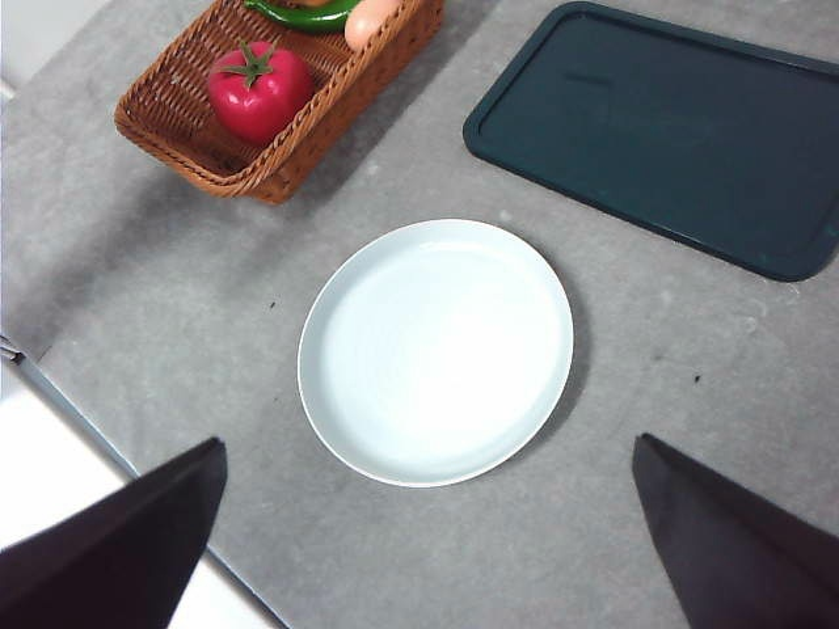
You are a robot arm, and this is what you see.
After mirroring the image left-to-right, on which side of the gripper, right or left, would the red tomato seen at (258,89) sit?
Right.
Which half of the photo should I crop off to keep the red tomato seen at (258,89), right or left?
Right.
